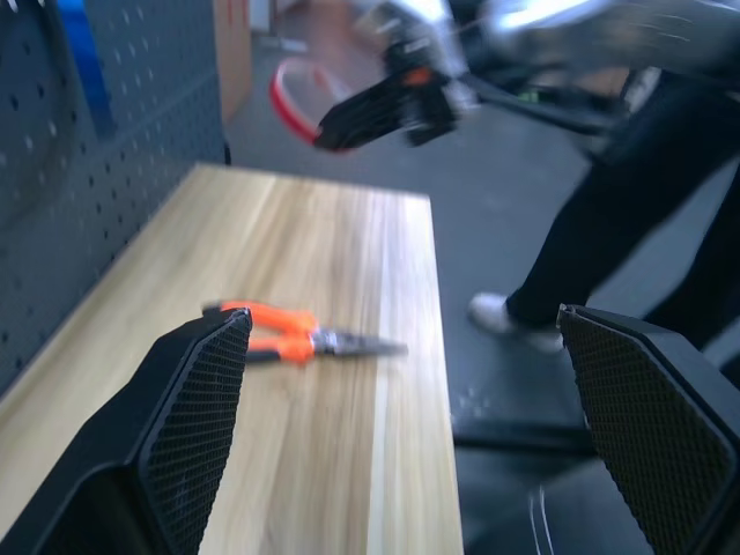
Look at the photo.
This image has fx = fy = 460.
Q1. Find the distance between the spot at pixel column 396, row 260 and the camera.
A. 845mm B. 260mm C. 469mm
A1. C

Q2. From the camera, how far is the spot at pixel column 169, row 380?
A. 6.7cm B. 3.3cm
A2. A

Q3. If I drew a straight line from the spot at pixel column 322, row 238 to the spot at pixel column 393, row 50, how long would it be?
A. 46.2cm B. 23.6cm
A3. B

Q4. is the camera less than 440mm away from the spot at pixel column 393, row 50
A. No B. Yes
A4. B

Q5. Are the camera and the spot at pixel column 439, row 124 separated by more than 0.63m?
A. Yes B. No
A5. B

